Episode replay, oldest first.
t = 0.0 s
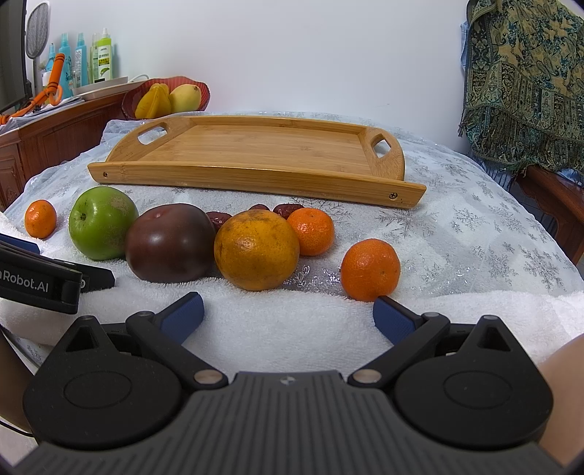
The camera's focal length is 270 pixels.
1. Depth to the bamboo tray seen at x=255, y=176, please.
About 24.6 cm.
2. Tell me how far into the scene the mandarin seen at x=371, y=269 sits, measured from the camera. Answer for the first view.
Its depth is about 15.4 cm.
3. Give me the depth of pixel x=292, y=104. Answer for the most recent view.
It's about 71.5 cm away.
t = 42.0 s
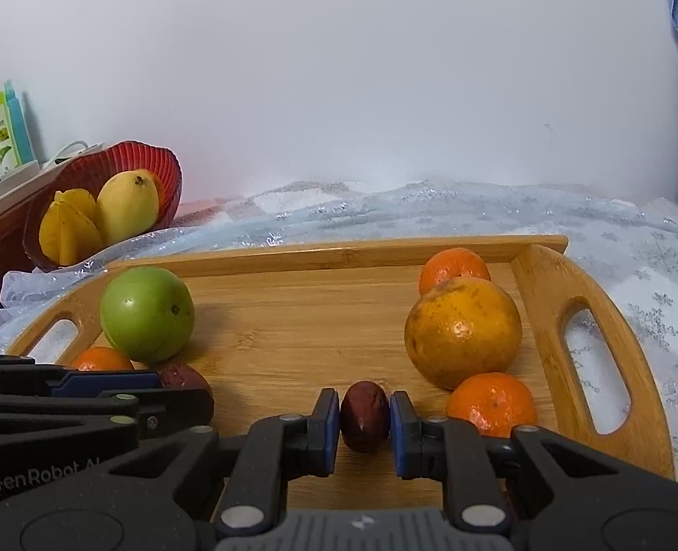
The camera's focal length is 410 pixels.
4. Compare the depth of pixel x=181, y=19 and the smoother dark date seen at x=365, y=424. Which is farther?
That would be pixel x=181, y=19.
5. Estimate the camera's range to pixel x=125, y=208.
The depth is 37.9 cm.
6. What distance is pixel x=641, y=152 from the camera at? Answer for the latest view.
Looks like 46.7 cm.
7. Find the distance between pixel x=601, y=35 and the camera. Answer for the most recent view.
About 40.2 cm.
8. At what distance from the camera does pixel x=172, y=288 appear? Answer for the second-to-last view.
It's about 15.6 cm away.
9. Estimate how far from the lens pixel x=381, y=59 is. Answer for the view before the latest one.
Maybe 60.3 cm.
